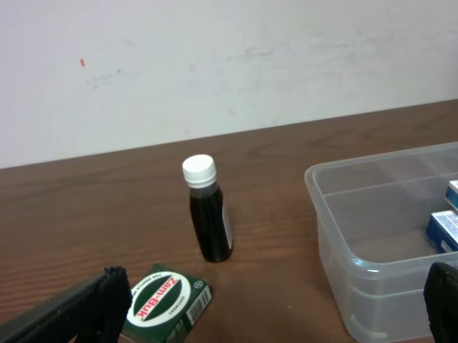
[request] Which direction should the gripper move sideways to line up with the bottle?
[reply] Left.
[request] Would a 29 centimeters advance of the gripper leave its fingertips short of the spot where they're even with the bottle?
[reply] No.
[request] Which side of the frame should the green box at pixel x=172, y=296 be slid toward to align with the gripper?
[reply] Right.
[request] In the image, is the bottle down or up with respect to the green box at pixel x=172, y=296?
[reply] Up.
